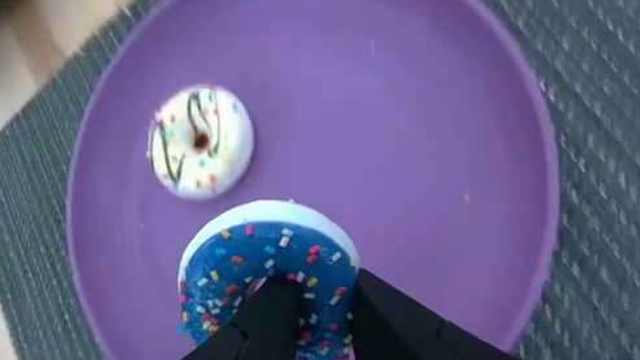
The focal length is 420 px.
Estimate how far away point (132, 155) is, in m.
0.199
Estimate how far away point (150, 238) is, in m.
0.196
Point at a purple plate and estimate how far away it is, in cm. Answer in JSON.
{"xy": [372, 64], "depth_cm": 16.4}
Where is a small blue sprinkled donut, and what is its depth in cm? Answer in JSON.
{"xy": [270, 239], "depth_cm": 9.1}
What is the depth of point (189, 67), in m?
0.189
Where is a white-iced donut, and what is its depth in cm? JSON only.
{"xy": [200, 144], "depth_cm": 17.6}
